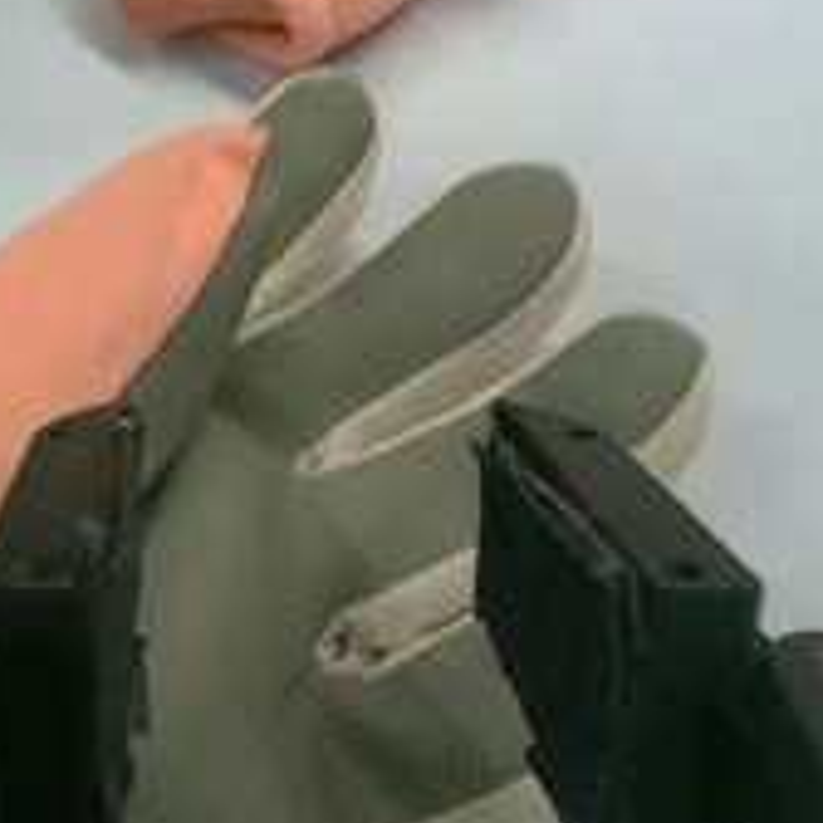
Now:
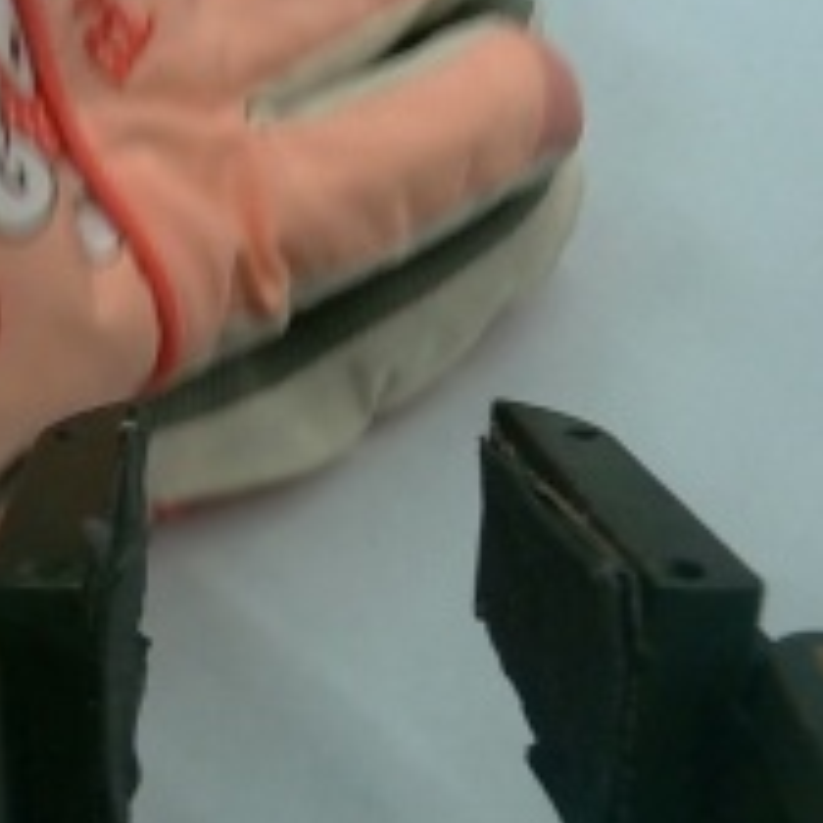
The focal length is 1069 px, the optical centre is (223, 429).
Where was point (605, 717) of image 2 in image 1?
on the gripper
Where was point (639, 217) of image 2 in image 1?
[805, 592]
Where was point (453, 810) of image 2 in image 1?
out of view
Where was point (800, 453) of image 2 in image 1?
out of view
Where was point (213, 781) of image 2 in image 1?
out of view
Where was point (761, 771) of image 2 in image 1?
on the gripper
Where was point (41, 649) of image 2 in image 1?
on the gripper
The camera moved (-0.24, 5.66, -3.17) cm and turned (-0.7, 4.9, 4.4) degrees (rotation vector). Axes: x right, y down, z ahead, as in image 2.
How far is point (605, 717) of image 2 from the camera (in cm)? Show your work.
In image 1: it moves with the camera, so can't triangulate
Depth ~ 7.5 cm
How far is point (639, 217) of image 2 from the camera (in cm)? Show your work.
In image 1: (805, 592)
Lens distortion: small
Corrected for the turn = (805, 592) rotated by (0.7, -4.9, -4.4) degrees = (700, 532)
Disparity in y = 532 - 217 = 315 px
Pixels from centre = 532 - 429 = 103 px
Depth = (focal length * move down - pixels from centre * move ahead) / disparity = (1069 * 5.66 - 103 * (-3.17)) / 315 = (6050.54 - (-326.51)) / 315 = 6377.05 / 315 = 20.2 cm
